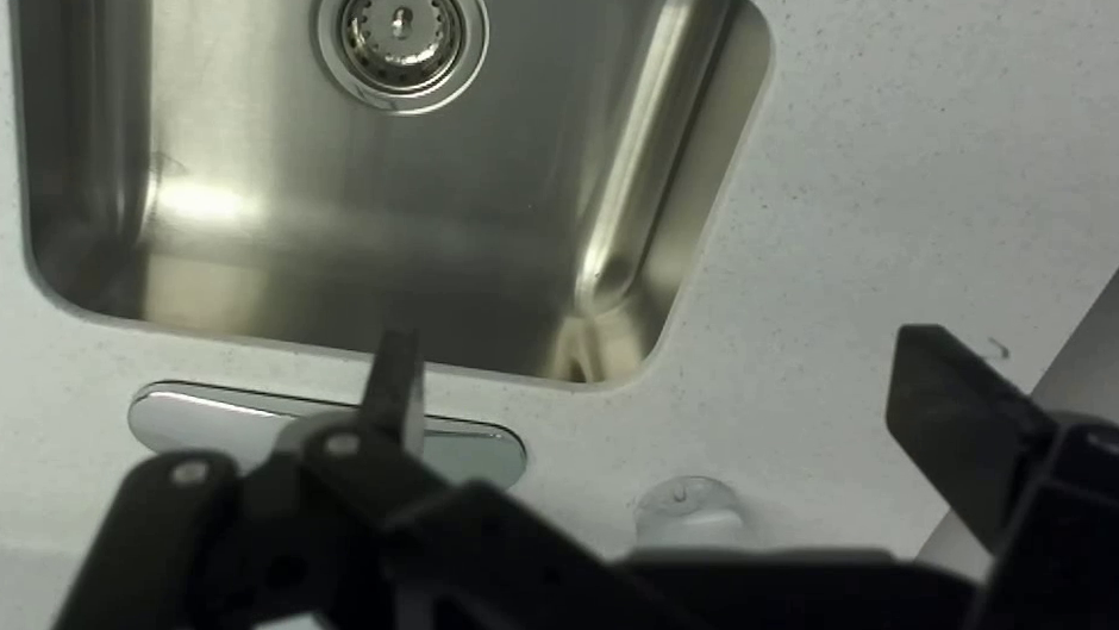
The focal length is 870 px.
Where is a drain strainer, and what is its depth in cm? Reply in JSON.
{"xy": [399, 13], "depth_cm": 60.4}
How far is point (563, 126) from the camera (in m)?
0.640
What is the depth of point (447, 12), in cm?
60.4
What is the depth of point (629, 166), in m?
0.638
